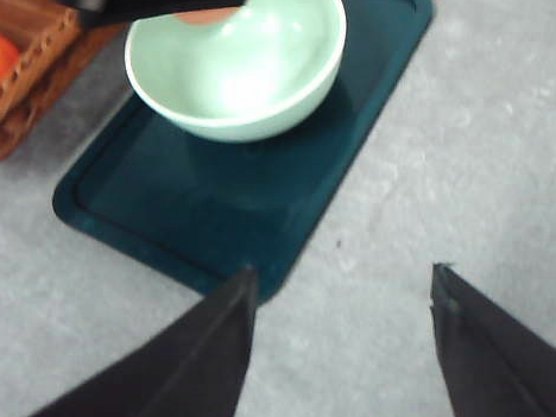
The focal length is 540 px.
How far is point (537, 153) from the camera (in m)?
0.335
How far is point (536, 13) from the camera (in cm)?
39.1
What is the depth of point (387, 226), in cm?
32.0
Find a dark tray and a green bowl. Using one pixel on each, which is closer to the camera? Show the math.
Dark tray: pixel (197, 208), depth ≈ 33.4 cm
Green bowl: pixel (242, 77), depth ≈ 37.4 cm
Comparison: 33.4 < 37.4
Answer: dark tray
